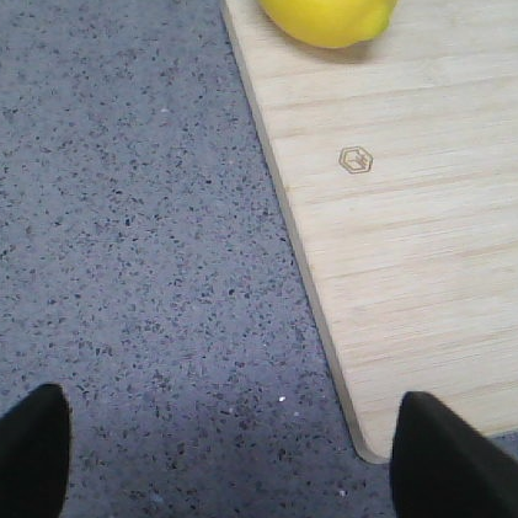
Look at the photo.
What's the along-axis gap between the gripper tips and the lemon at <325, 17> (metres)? About 0.220 metres, forward only.
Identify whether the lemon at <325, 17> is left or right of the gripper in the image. Right.
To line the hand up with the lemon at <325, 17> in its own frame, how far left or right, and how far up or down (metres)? It's 0.046 metres right and 0.078 metres up in the gripper's frame.
